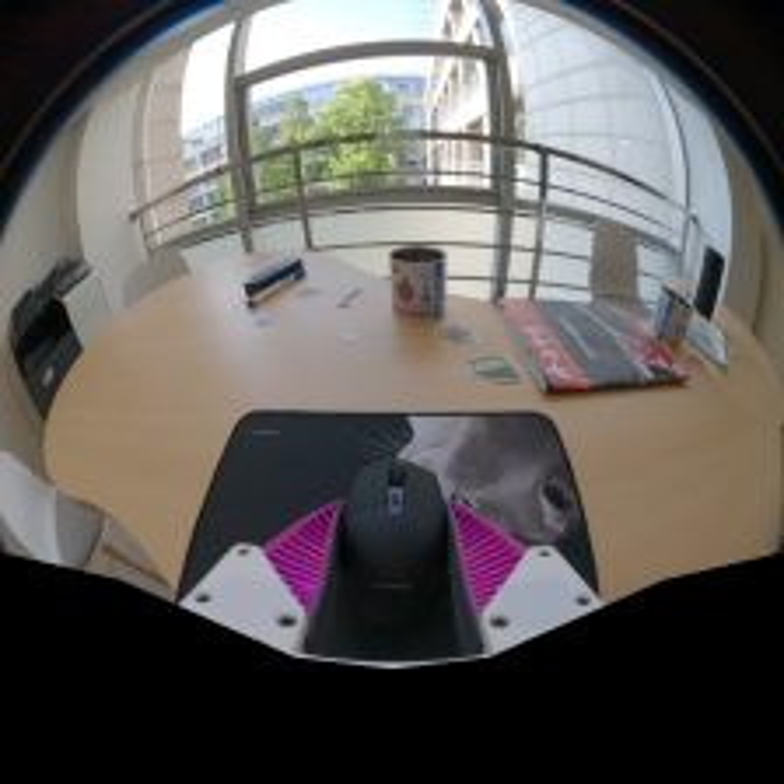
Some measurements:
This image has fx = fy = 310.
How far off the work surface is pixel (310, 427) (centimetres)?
0.0 centimeters
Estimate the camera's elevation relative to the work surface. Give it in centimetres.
20.5 centimeters
